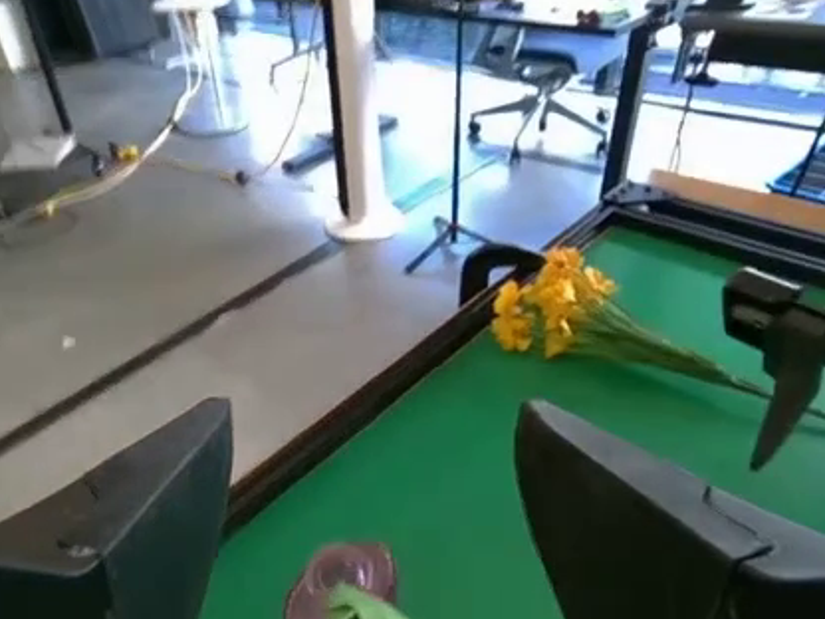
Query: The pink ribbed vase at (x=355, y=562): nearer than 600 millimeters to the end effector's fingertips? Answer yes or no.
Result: Yes.
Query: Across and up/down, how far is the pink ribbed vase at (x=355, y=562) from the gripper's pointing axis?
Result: Right: 9 millimeters; down: 189 millimeters.
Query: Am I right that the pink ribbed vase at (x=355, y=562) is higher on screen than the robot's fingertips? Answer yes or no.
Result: No.
